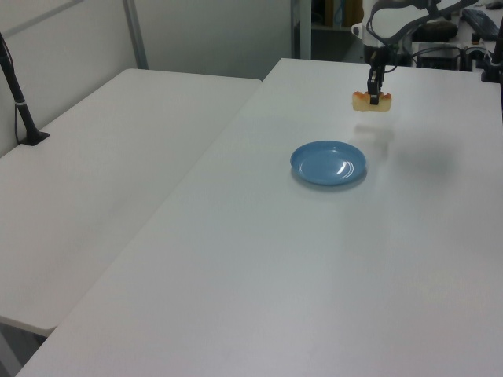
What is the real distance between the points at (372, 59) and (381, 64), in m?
0.03
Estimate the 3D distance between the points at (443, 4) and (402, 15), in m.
0.09
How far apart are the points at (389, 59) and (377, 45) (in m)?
0.06
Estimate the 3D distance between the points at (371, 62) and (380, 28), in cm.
18.8
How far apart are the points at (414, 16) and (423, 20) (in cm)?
2.0
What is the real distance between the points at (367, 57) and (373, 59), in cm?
1.9
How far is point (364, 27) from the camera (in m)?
1.23
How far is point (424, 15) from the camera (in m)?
1.03
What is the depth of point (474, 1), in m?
0.97
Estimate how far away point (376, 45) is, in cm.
123.6
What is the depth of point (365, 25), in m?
1.23
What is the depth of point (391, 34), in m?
1.09
